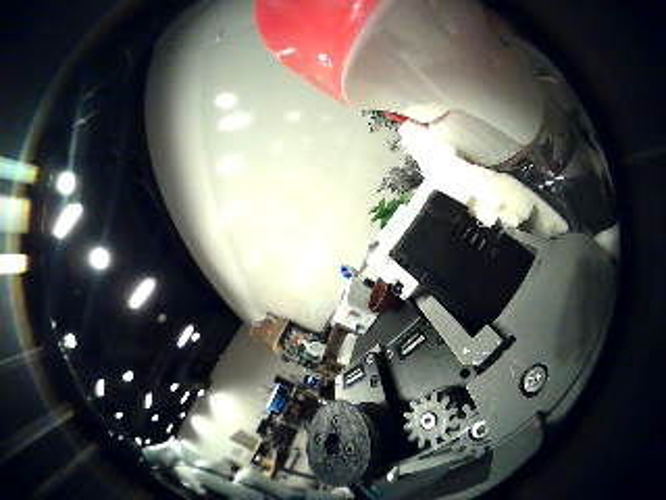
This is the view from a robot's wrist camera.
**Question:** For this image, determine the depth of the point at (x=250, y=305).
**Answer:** Seen from the camera, the point at (x=250, y=305) lies at a depth of 107.3 inches.

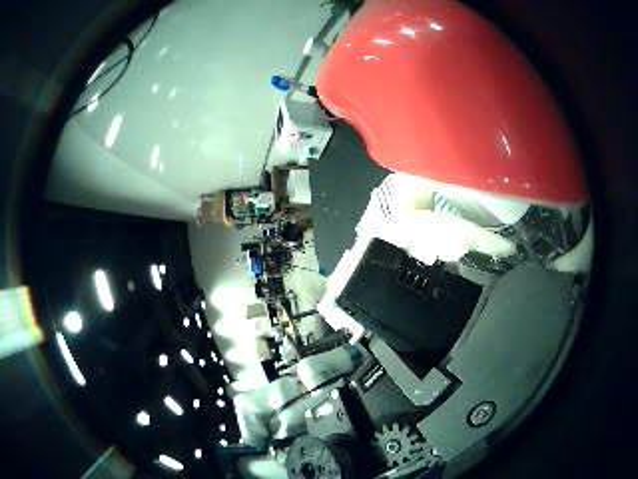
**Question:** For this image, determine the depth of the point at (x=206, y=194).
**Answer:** Seen from the camera, the point at (x=206, y=194) lies at a depth of 81.1 inches.

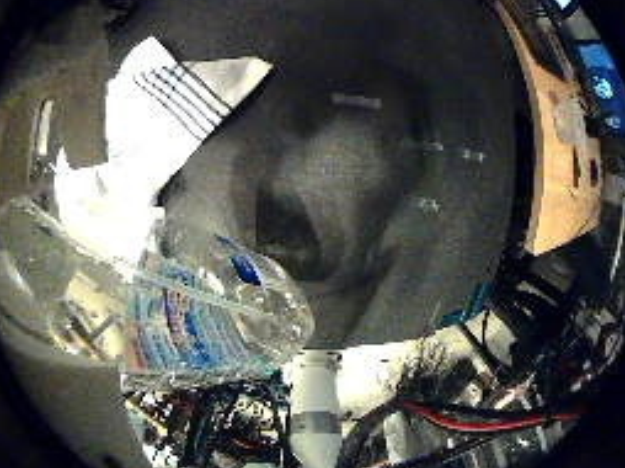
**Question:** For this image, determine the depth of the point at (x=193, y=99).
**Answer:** Seen from the camera, the point at (x=193, y=99) lies at a depth of 5.1 inches.

